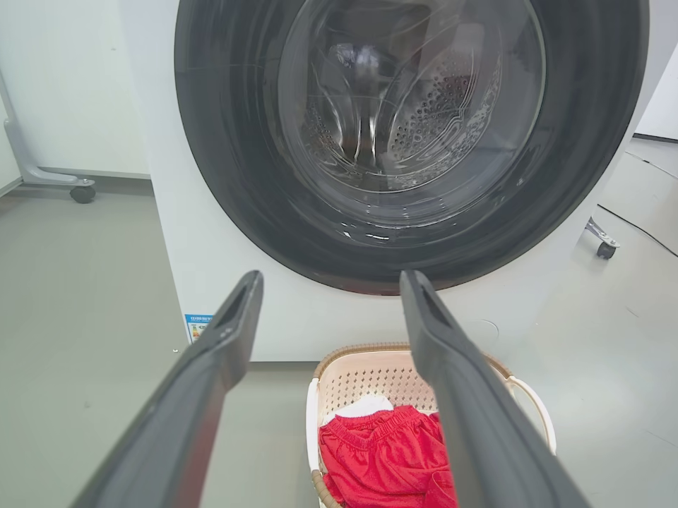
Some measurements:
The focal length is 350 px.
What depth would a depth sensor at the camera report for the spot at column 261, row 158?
40.4 centimeters

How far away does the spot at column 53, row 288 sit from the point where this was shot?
69.5 centimeters

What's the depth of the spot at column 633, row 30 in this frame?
33.6 centimeters

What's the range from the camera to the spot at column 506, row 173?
45.7 centimeters

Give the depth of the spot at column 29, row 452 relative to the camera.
43.4 centimeters

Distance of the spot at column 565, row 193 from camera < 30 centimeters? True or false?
false

